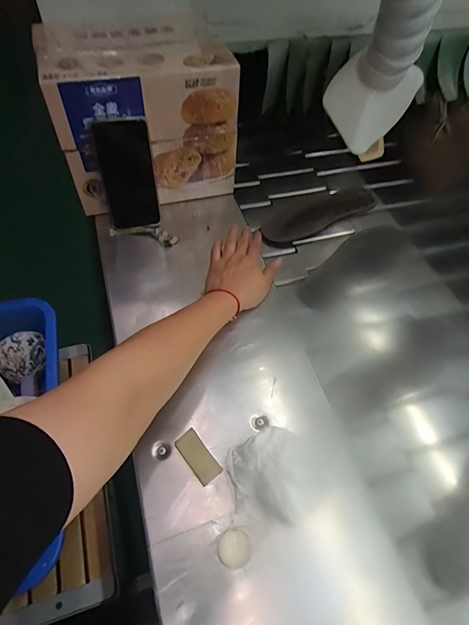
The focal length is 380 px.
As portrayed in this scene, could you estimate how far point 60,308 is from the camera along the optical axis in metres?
0.842

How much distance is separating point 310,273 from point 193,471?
0.377m

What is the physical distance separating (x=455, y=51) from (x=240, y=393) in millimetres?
857

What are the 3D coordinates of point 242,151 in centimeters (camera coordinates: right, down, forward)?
(1.8, -35.3, 82.6)

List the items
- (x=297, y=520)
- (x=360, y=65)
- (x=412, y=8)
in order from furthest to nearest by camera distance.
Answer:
(x=360, y=65)
(x=412, y=8)
(x=297, y=520)

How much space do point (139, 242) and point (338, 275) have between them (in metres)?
0.337

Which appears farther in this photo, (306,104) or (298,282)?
(306,104)

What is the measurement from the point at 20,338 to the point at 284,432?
1.440ft

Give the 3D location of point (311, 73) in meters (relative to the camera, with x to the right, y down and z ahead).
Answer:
(0.153, -0.475, 0.753)

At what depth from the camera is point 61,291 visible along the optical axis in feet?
2.705

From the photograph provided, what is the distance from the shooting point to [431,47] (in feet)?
2.597

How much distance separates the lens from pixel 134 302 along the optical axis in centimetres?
58.1

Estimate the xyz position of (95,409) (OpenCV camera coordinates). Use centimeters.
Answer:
(-11.2, 7.8, 30.3)

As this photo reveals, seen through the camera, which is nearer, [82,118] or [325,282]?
[82,118]

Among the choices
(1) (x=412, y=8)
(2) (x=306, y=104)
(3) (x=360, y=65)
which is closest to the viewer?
(1) (x=412, y=8)

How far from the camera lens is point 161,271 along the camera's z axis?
58.7 centimetres

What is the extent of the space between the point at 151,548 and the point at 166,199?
1.679ft

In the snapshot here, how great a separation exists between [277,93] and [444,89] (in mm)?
371

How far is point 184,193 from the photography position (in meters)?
0.661

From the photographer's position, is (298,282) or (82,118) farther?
(298,282)

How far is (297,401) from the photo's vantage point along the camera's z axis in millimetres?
490

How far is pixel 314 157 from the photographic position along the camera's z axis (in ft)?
2.902

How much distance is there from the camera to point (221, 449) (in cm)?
44.6
